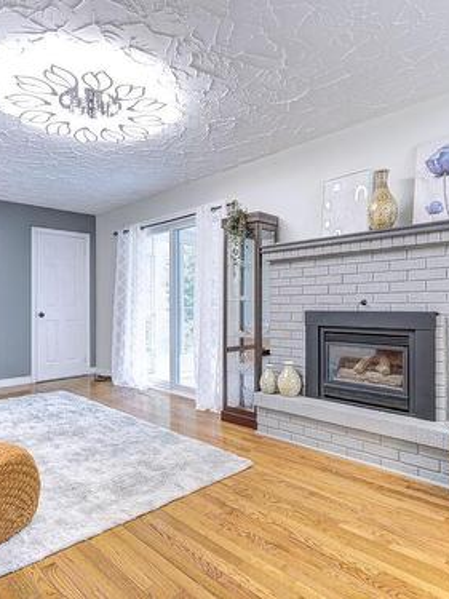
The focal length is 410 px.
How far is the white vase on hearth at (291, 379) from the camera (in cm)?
331.2
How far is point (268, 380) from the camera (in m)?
3.44
